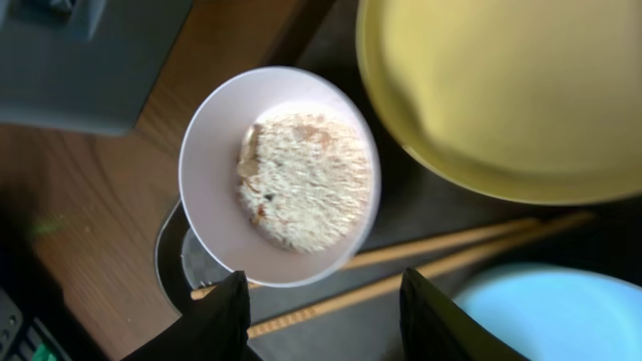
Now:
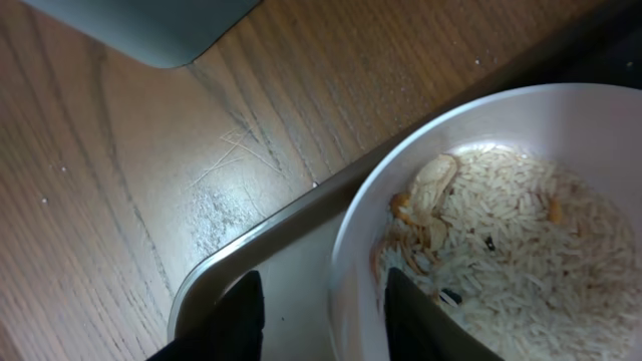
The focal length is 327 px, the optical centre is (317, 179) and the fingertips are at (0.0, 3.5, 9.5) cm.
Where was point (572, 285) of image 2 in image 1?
[321, 169]
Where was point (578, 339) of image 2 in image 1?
[335, 198]
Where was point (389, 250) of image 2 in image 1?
[240, 186]
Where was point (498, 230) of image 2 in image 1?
[280, 154]
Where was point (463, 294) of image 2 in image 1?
[273, 194]
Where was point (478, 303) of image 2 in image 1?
[280, 196]
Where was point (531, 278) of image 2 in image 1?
[300, 173]
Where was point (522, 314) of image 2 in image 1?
[301, 194]
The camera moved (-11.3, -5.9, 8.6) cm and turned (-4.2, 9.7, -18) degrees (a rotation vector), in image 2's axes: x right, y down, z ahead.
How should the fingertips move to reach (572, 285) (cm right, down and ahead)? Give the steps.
Same point in image 1: (321, 169)
Lens distortion: small
Without the rotation = (321, 169) rotated by (4.2, -9.7, 18) degrees = (273, 138)
Disparity in x = 273 − 572 = -299 px
Pixels from centre = 273 − 317 = -44 px
Depth = (focal length × move right − pixels from centre × move ahead) ÷ disparity = (327 × (-11.3) − (-44) × 8.6) ÷ (-299) = (-3695.1 − (-378.4)) ÷ (-299) = -3316.7 ÷ (-299) = 11.1 cm
Right of the camera ≈ 8.8 cm
Down from the camera ≈ 3.7 cm
From the fingertips = (right, down, depth) − fingertips = (8.8, 3.7, 11.1) − (0.0, 3.5, 9.5) = (8.8, 0.2, 1.6) cm
Between the fingers? no
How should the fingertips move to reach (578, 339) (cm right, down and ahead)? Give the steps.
Same point in image 1: (335, 198)
Lens distortion: small
Without the rotation = (335, 198) rotated by (4.2, -9.7, 18) degrees = (277, 170)
Disparity in x = 277 − 578 = -301 px
Pixels from centre = 277 − 317 = -40 px
Depth = (focal length × move right − pixels from centre × move ahead) ÷ disparity = (327 × (-11.3) − (-40) × 8.6) ÷ (-301) = (-3695.1 − (-344)) ÷ (-301) = -3351.1 ÷ (-301) = 11.1 cm
Right of the camera = (x − centre x) × depth ÷ focal length = (578 − 317) × 11.1 ÷ 327 = 8.9 cm
Down from the camera = (y − centre y) × depth ÷ focal length = (339 − 179) × 11.1 ÷ 327 = 5.4 cm
From the fingertips = (right, down, depth) − fingertips = (8.9, 5.4, 11.1) − (0.0, 3.5, 9.5) = (8.9, 1.9, 1.6) cm
Between the fingers? no
